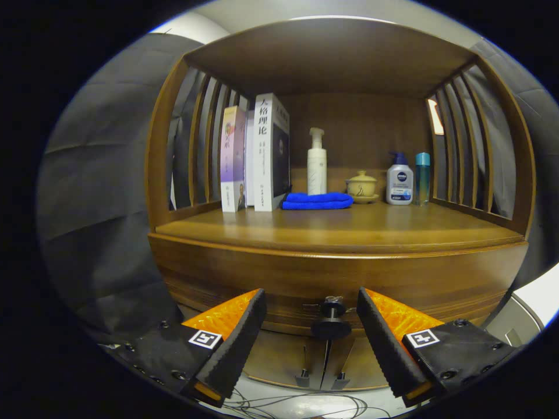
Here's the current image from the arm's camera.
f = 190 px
> Can you tell how far the countertop stand upright books at x=254, y=154 is from the camera?
337 mm
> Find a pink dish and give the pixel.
I can't see the pink dish here.
> Depth reading at the dark round knob?
114 mm
> Where in the image do you see the small lidded cup, and how far from the camera (in mm)?
x=361, y=185, 382 mm
> depth of the teal bottle
337 mm
